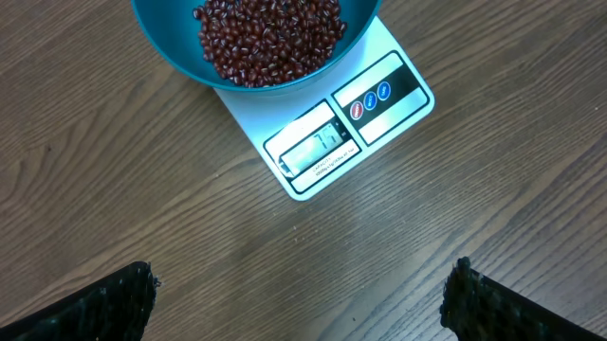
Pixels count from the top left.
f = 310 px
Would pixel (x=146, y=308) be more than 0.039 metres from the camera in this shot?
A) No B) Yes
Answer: B
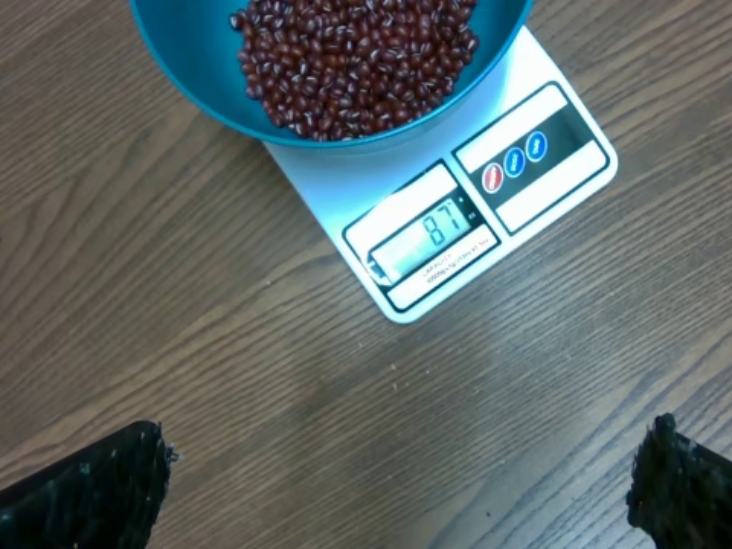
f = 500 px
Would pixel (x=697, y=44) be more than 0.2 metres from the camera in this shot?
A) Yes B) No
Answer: A
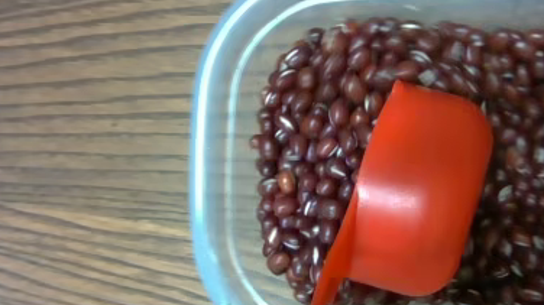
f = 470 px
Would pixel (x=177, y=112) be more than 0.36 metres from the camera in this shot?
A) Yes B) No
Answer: B
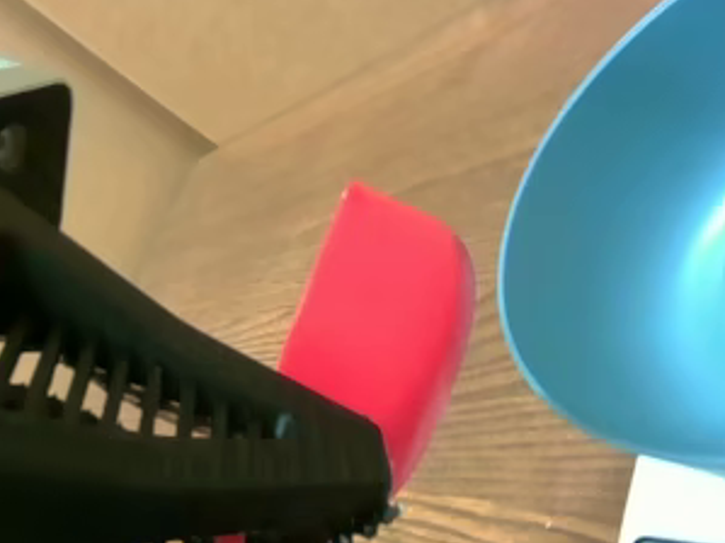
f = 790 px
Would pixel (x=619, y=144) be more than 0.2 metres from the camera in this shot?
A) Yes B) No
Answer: A
